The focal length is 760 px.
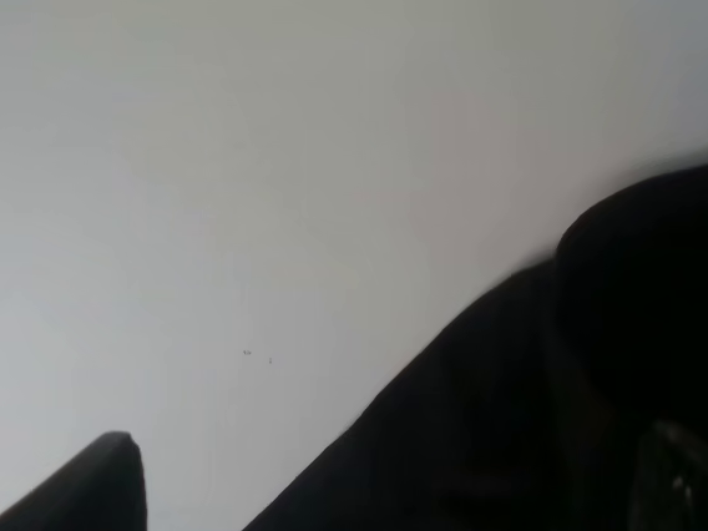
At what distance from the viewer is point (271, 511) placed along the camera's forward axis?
280 mm

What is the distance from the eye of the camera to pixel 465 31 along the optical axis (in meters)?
0.258

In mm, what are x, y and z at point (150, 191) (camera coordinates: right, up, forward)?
(-71, 26, 265)

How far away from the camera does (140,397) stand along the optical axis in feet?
0.903

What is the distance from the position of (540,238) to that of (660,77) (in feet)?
0.218

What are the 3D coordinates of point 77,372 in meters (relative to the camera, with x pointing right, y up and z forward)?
(-0.099, -0.038, 0.273)

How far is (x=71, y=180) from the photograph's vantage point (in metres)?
0.264

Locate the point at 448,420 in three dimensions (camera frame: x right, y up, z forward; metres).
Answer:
(0.033, -0.055, 0.268)

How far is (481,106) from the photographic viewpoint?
0.261 m

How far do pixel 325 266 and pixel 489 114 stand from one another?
0.254ft

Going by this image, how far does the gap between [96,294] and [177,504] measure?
0.083 m

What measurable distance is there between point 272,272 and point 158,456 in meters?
0.080

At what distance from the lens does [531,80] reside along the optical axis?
0.260 metres

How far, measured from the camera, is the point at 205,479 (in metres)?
0.280

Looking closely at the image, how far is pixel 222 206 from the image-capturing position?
266 mm

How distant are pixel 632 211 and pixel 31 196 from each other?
8.08 inches

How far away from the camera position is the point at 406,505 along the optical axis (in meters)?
0.272

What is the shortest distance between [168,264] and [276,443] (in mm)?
76
